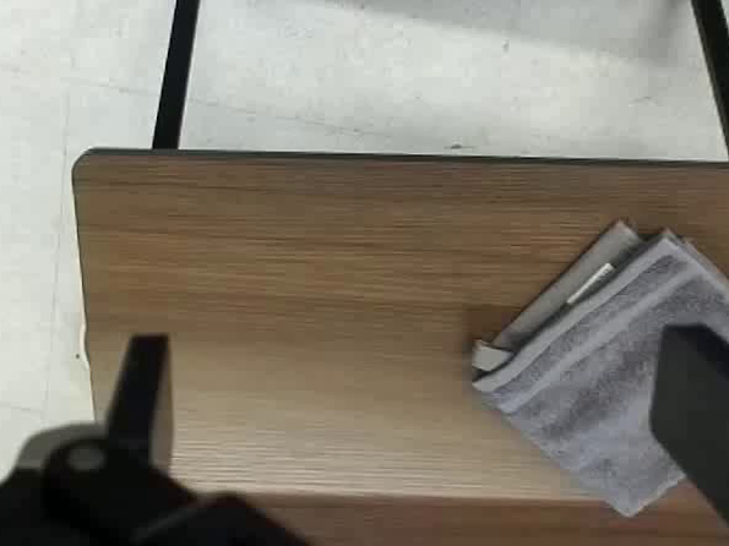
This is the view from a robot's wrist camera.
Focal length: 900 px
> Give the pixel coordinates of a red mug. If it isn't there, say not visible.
not visible
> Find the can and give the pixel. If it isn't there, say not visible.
not visible
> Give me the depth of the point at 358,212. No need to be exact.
roughly 64 cm
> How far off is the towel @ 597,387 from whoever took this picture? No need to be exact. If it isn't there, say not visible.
roughly 67 cm
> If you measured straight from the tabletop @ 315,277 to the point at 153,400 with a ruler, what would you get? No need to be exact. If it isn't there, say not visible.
roughly 53 cm
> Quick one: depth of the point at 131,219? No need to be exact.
roughly 64 cm
